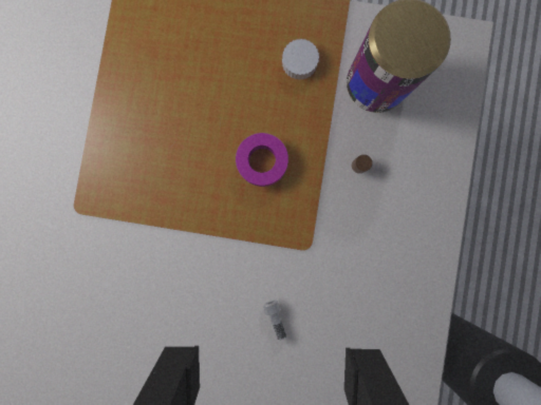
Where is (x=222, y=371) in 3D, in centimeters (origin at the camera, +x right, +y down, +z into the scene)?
(-5.6, 19.9, 40.8)

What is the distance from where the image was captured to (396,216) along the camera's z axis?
413mm

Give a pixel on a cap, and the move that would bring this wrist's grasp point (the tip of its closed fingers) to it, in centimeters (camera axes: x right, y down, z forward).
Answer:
(300, 59), offset (3.5, -24.3, 24.9)

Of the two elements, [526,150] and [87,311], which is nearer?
[87,311]

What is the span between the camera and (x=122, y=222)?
418 mm

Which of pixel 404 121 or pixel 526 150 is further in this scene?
pixel 526 150

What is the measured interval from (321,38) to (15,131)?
1.284ft

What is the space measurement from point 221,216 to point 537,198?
119.7 centimetres

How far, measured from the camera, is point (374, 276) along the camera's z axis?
1.345 feet

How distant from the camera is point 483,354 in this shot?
38.9cm

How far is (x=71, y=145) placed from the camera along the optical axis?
0.424 metres

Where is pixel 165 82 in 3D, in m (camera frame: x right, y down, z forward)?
(-0.128, -0.146, 0.424)

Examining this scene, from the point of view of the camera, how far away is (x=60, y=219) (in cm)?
42.0

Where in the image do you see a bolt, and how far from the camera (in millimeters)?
(275, 317), 395 millimeters

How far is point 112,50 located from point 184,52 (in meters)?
0.089

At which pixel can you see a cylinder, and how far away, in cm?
(361, 164), 39.5 cm

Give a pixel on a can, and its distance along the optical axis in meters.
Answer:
(397, 54), 0.311 meters

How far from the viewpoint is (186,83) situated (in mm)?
423

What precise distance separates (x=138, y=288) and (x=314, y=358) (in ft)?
0.731

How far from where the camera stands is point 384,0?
1.194 metres
